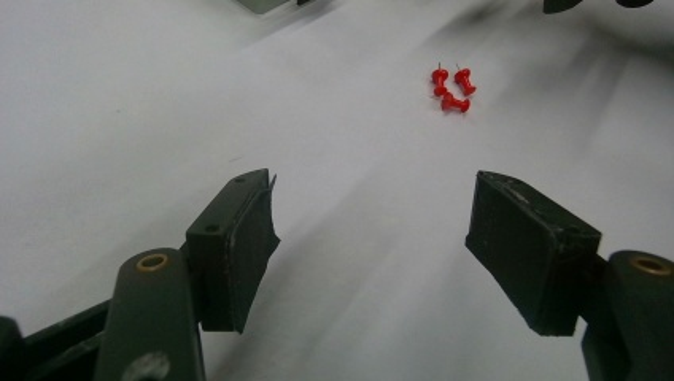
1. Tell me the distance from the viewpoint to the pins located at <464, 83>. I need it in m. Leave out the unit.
0.193
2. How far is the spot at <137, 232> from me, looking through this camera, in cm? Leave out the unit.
12.0
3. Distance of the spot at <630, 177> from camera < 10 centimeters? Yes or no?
no
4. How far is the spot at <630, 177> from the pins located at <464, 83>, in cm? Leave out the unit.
10.7
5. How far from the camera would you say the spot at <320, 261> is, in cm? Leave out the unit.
12.9
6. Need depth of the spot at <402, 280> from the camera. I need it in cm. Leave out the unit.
13.3
